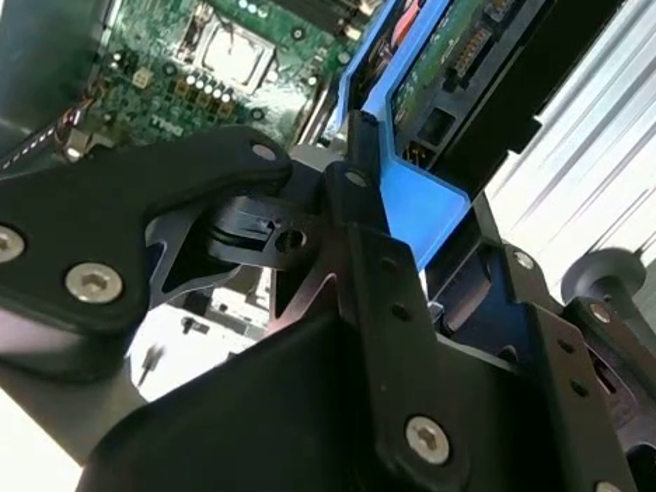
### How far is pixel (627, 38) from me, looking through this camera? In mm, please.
403 millimetres

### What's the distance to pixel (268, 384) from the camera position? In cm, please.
7.2 centimetres

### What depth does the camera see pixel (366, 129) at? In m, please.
0.144 metres

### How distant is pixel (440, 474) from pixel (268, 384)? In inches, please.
0.9 inches

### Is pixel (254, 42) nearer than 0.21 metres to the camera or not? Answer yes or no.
no

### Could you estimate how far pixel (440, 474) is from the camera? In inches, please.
2.5 inches

